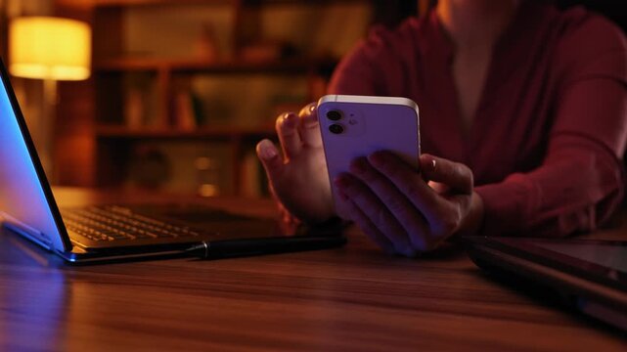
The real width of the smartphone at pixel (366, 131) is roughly 78 millimetres.
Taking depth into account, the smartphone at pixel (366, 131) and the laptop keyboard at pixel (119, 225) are 235 millimetres apart.
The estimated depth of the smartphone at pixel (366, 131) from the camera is 751 millimetres.
